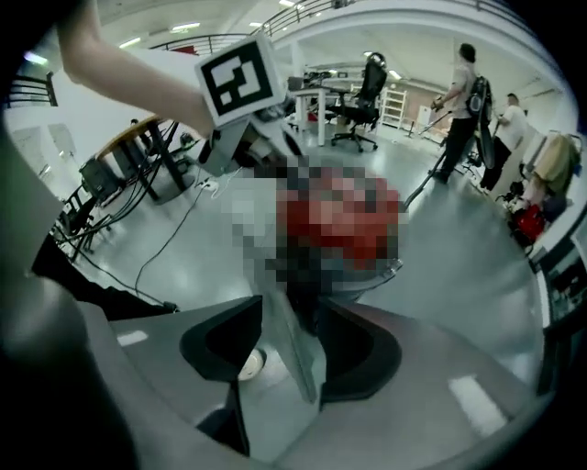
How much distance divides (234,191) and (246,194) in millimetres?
120

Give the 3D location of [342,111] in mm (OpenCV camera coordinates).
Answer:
(584, -1386, 1261)

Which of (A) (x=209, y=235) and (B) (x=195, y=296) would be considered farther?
(A) (x=209, y=235)

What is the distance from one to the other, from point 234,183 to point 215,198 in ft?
0.738

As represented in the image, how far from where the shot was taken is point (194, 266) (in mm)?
613

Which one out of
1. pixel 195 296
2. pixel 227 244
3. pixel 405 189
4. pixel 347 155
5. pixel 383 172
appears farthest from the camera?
pixel 347 155

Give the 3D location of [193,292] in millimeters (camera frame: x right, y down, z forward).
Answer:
(-462, 288, 529)

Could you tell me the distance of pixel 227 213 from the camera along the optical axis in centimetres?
85.0

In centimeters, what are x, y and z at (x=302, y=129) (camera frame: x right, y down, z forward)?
(19.0, -195.7, 233.8)

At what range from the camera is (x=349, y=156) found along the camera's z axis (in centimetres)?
137.1

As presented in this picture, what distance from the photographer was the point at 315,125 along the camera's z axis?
261.4cm

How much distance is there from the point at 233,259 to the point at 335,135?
6.709ft

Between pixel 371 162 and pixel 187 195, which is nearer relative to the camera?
pixel 187 195

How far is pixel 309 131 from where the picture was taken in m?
2.189

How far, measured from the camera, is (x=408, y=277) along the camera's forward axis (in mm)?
526

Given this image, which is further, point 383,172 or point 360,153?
point 360,153

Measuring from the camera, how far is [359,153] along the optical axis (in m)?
1.427

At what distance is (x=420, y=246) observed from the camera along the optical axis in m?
0.617

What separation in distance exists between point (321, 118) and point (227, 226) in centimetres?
156.5

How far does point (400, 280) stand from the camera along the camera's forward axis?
1.727 ft

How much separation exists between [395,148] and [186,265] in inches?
112.15

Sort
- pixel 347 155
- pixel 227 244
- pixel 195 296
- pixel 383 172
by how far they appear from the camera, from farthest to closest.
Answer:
pixel 347 155
pixel 383 172
pixel 227 244
pixel 195 296

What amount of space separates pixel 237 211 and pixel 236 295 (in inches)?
20.71
